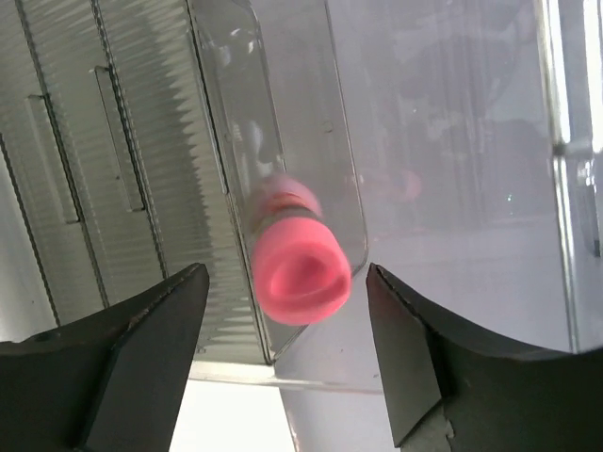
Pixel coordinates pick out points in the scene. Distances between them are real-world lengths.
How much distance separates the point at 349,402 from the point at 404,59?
1.318 ft

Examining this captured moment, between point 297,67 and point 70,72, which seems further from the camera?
point 297,67

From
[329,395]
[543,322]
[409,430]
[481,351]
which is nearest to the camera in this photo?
[481,351]

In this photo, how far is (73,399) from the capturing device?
0.064 metres

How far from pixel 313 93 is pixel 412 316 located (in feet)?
0.883

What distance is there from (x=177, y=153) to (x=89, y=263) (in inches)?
3.58

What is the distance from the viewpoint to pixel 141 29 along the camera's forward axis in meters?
0.166

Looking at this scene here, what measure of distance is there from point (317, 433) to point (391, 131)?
41.9 centimetres

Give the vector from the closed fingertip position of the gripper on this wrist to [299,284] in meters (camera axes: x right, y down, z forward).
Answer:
(0.005, 0.007, 0.015)

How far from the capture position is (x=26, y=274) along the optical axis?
8.99 inches

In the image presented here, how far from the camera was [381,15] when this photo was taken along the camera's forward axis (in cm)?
30.6

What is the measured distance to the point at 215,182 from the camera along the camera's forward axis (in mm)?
171

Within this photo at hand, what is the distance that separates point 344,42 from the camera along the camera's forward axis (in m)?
0.322

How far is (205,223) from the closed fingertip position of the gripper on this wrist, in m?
0.054

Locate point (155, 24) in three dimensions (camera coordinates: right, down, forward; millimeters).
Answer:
(-65, -92, 163)

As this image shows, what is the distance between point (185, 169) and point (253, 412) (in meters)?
0.350

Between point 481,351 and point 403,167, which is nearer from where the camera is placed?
point 481,351

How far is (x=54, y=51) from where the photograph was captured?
0.184 metres

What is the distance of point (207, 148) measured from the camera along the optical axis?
0.168 meters

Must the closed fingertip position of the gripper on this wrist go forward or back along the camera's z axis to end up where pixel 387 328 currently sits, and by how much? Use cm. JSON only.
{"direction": "back", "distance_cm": 3.0}

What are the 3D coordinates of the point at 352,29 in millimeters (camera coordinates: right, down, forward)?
(44, -175, 317)

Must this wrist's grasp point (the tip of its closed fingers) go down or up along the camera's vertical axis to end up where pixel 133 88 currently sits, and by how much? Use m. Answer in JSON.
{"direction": "up", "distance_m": 0.084}

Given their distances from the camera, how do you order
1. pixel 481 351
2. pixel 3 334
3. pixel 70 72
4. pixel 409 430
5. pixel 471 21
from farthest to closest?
1. pixel 471 21
2. pixel 3 334
3. pixel 70 72
4. pixel 409 430
5. pixel 481 351

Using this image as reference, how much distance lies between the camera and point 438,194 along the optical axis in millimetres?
335

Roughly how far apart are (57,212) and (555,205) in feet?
1.240

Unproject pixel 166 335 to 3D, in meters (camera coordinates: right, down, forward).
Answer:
(-0.039, 0.030, 0.107)

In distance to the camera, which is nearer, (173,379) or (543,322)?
(173,379)
